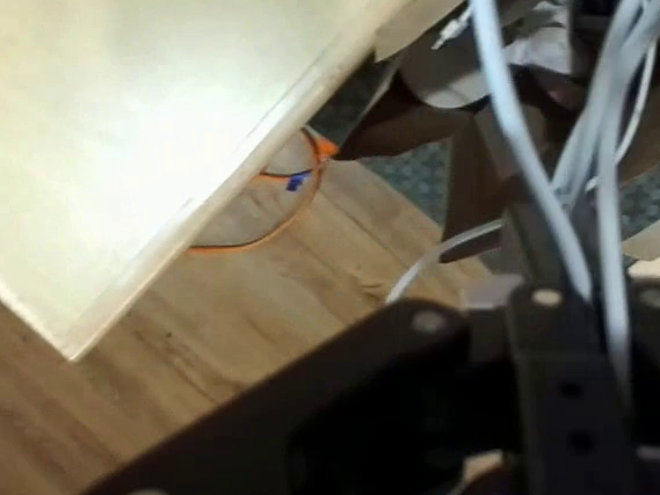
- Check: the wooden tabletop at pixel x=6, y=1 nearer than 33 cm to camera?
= no
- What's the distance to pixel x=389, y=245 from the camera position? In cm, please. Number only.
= 150.6
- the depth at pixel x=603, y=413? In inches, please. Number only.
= 3.7
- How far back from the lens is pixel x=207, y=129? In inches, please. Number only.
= 25.8
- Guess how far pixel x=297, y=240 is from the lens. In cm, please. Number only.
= 153.9
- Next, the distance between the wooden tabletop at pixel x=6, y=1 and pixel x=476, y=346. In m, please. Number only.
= 0.623
